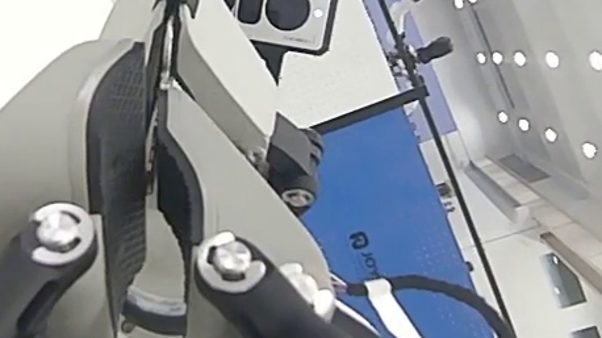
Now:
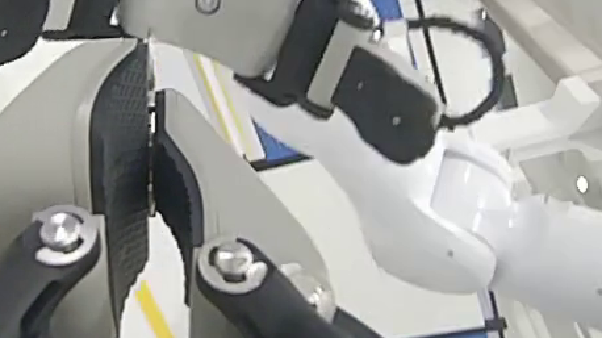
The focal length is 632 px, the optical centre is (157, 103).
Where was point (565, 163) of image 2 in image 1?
out of view
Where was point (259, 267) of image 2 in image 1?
on the gripper
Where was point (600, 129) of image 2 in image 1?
out of view
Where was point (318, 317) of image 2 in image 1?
on the gripper
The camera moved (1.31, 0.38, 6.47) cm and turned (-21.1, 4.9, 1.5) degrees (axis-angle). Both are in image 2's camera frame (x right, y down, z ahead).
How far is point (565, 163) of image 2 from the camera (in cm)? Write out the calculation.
Match in image 1: out of view, so can't triangulate
Depth by eye ≈ 566.4 cm
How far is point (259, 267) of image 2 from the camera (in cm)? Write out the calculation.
Match in image 1: it moves with the camera, so can't triangulate
Depth by eye ≈ 8.8 cm
